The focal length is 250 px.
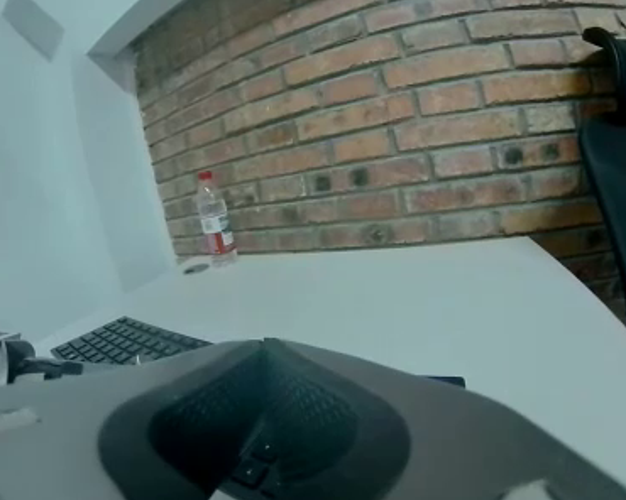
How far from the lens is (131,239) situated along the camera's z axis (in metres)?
0.66

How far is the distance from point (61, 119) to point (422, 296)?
1028 mm

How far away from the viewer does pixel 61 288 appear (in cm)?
55.5

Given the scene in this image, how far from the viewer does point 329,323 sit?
1.147 feet

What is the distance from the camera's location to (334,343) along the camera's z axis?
0.31 meters

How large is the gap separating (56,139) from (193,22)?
22.28 inches

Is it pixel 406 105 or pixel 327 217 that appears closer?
pixel 406 105

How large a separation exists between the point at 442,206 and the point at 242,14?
658mm

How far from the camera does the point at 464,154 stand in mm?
463

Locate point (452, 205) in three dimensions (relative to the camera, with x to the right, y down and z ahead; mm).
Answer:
(289, -86, 503)

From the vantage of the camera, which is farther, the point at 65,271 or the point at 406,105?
the point at 65,271

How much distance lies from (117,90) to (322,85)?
663 millimetres

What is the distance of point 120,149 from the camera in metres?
0.61

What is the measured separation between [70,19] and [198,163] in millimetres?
654

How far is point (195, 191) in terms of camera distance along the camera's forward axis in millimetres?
689

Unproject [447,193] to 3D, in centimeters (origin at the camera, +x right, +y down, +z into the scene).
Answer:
(27.7, -10.9, 49.8)

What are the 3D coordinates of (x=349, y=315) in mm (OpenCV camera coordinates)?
(52, 91, 362)

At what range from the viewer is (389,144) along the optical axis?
49.9 cm

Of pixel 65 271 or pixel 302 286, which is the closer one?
pixel 302 286

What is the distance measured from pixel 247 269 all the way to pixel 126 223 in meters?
0.43

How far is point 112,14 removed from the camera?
0.38 meters
